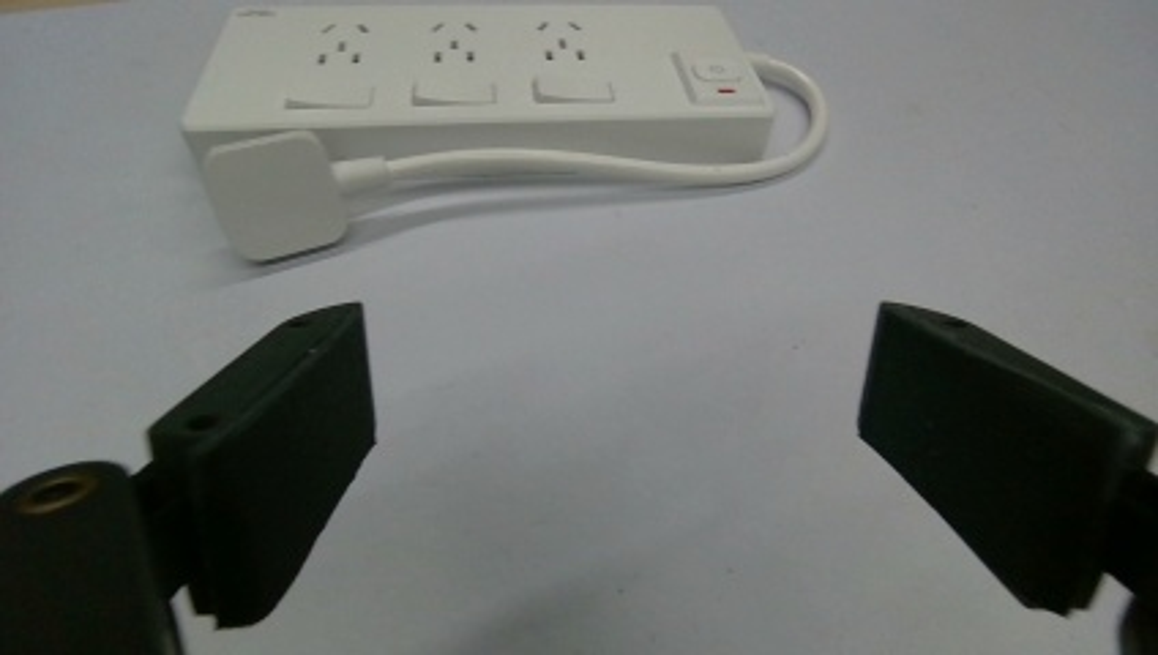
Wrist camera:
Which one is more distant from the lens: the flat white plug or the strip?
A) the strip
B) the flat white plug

A

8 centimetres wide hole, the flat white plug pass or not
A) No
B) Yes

B

